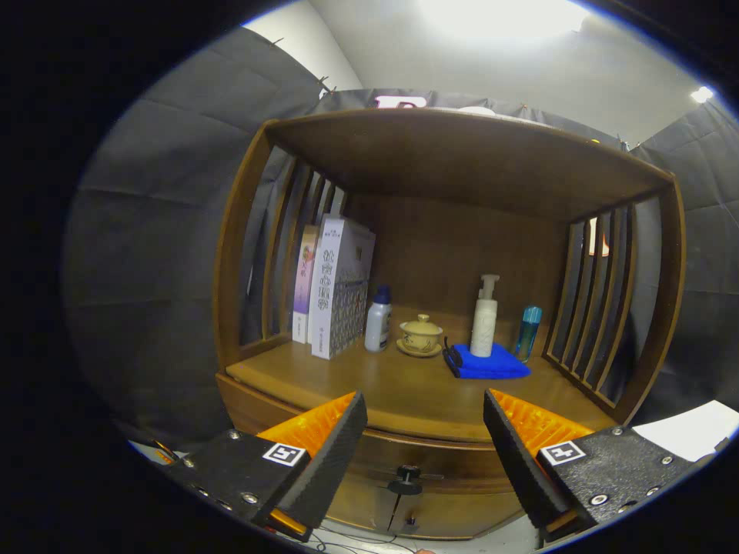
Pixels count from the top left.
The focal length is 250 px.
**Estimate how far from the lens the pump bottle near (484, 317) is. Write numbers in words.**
forty-two centimetres

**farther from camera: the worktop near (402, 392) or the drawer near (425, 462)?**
the worktop

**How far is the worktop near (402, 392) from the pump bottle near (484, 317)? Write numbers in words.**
twenty-three centimetres

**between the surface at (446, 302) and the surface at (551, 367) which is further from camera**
the surface at (446, 302)

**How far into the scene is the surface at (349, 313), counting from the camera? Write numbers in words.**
forty-four centimetres

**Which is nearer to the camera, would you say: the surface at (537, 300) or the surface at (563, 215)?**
the surface at (563, 215)

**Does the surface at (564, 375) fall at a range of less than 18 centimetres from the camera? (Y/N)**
N

